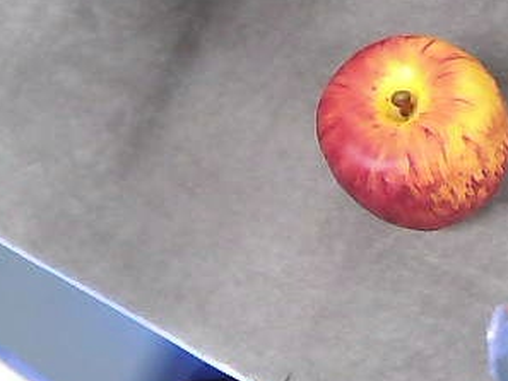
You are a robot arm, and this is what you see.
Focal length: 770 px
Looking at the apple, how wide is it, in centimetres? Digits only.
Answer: 6.6
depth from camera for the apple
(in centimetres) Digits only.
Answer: 27.2
